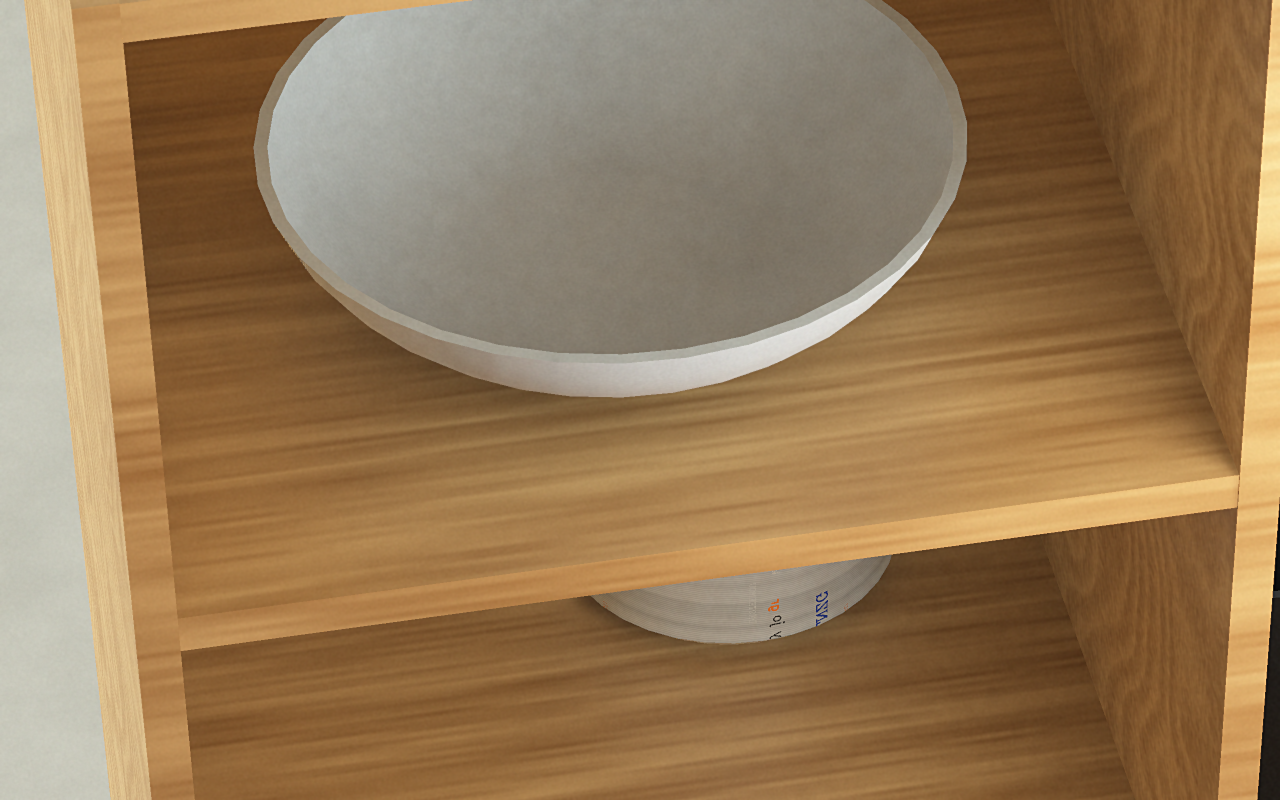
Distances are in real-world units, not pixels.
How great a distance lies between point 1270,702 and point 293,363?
595mm

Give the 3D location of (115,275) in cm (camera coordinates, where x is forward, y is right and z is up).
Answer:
(110.1, -10.2, 2.4)

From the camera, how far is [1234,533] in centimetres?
120.1

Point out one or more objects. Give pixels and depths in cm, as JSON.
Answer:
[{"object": "bowl", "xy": [611, 180], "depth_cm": 126.4}]

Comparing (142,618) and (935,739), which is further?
(935,739)

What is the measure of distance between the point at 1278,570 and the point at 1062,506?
60.8cm

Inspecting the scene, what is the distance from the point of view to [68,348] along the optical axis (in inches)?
53.57

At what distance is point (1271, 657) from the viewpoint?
5.670 feet

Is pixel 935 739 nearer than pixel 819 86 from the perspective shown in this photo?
No

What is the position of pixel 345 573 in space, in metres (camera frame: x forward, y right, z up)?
(1.171, -0.061, -0.036)

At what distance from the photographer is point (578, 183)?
1.263 metres

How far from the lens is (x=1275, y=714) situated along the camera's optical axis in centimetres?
174.8

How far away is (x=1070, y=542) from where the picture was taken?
1.375m

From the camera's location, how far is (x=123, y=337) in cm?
111.1

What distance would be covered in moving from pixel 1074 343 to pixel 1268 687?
534 millimetres

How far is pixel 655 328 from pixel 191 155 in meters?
0.126

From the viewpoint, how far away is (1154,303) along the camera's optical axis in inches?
48.57

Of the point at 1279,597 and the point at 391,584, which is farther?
the point at 1279,597
